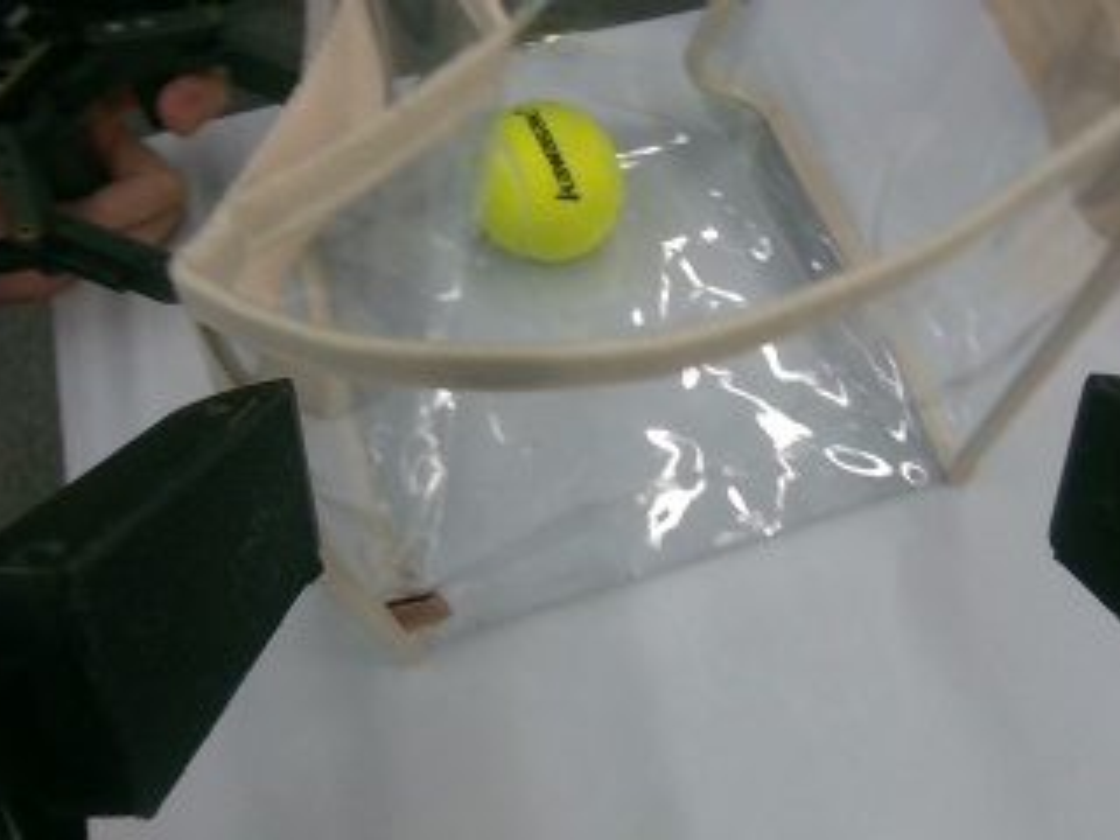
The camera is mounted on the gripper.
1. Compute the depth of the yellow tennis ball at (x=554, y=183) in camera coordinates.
32.5 centimetres.
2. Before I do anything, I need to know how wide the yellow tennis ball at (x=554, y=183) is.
6.0 centimetres.
